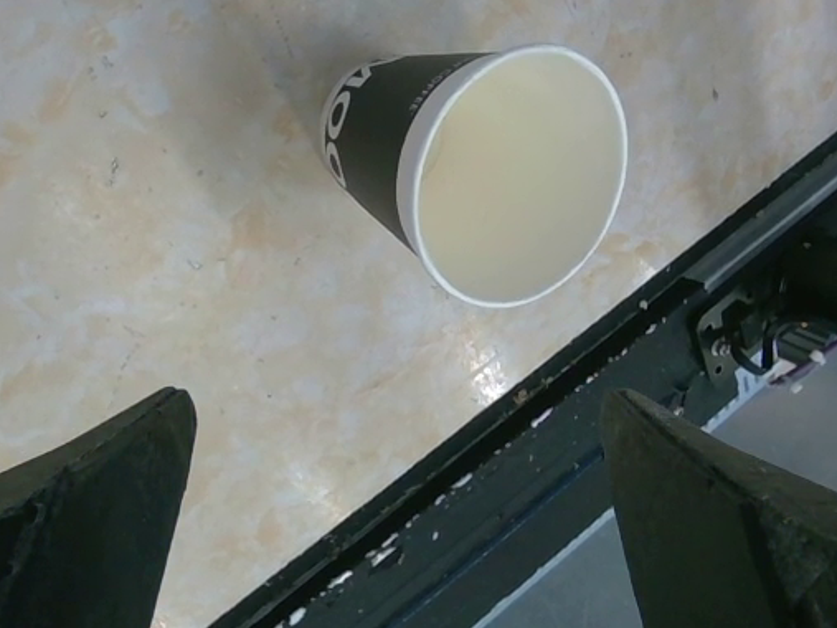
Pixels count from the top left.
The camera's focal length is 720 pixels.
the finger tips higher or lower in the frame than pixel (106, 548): Higher.
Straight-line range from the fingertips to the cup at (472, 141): 20.2cm.
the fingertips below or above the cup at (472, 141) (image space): Below.
